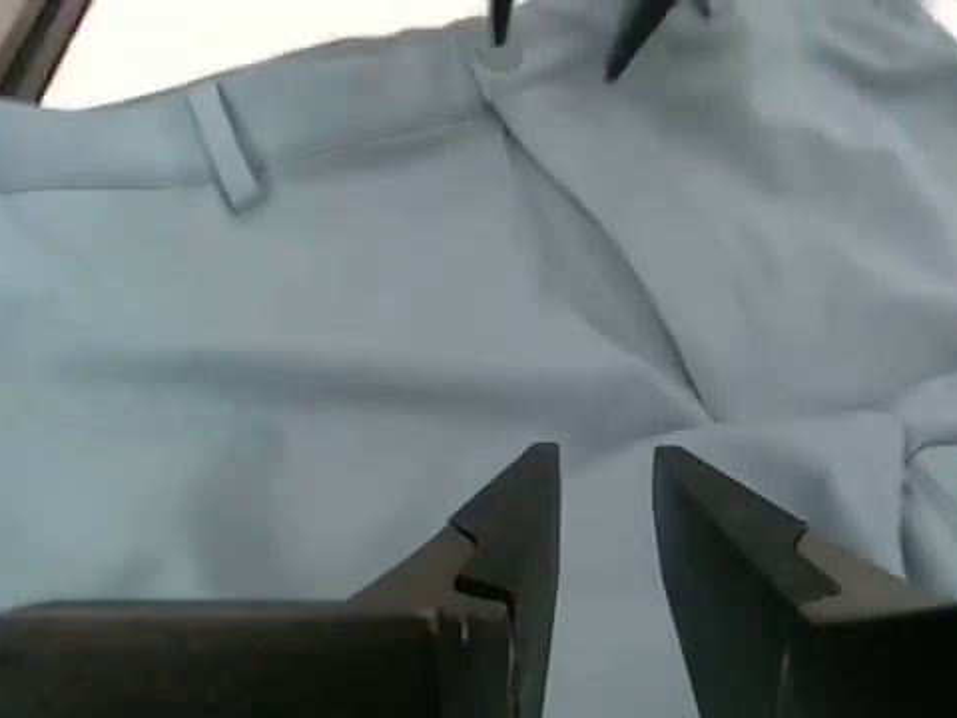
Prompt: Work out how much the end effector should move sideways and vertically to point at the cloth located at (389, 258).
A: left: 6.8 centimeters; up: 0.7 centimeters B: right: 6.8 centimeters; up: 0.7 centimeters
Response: A

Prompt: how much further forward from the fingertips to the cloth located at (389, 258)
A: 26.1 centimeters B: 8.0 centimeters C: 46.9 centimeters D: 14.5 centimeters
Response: D

